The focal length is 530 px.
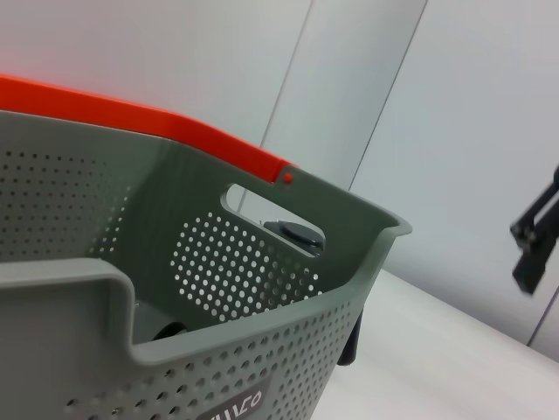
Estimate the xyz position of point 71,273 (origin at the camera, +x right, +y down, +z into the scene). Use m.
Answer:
(-0.053, 0.016, 0.141)

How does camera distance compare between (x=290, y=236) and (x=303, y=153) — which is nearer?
(x=290, y=236)

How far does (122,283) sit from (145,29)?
0.354m

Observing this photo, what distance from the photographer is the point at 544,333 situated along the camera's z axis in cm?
89.7

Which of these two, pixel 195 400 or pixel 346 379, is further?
pixel 346 379

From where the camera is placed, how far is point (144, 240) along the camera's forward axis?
1.673ft

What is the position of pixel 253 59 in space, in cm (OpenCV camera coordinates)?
(-2.2, -17.1, 58.8)

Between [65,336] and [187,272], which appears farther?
[187,272]

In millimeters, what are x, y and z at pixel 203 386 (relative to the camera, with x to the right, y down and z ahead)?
(-30, 73, 227)

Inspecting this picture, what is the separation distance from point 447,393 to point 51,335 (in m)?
0.540

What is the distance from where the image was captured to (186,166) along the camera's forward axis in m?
0.498

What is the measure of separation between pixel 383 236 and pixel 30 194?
0.271 meters

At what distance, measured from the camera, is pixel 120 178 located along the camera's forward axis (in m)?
0.472

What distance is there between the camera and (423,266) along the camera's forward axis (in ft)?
3.198

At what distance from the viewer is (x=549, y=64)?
85.6cm

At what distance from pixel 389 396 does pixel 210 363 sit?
0.372 metres

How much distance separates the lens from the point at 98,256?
19.28 inches

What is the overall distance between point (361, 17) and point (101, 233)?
487 mm

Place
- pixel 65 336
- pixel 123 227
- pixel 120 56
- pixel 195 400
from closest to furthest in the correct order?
pixel 65 336, pixel 195 400, pixel 120 56, pixel 123 227

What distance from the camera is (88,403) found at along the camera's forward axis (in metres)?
0.178

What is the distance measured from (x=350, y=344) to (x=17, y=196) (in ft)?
1.063

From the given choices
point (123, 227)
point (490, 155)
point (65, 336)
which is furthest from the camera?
point (490, 155)

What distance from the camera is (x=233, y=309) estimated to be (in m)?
0.483
